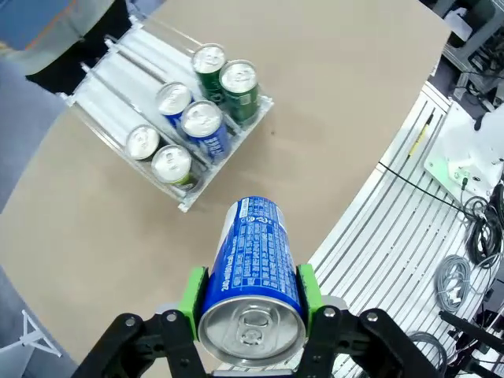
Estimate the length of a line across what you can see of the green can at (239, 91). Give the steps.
Real size ≈ 4.6 cm
Edge pixels: (225, 94), (258, 88)
Size in the image = √((258 - 225)² + (94 - 88)²) = 34 px
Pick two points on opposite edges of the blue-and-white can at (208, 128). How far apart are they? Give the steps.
Real size ≈ 5.0 cm
Edge pixels: (195, 142), (222, 116)
Size in the image = √((222 - 195)² + (142 - 116)²) = 37 px
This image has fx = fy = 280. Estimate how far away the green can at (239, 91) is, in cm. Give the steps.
Distance from the camera = focal length × real size / size in the image = 280 × 4.6 / 34 = 37.9 cm
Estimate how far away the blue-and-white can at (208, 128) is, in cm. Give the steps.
Distance from the camera = focal length × real size / size in the image = 280 × 5.0 / 37 = 37.8 cm
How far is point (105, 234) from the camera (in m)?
0.479
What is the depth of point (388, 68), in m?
0.514
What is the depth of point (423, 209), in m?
0.612
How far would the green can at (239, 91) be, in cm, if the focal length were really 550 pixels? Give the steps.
Distance from the camera = focal length × real size / size in the image = 550 × 4.6 / 34 = 74.4 cm
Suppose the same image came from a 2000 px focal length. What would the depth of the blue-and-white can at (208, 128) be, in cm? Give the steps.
Distance from the camera = focal length × real size / size in the image = 2000 × 5.0 / 37 = 270.3 cm
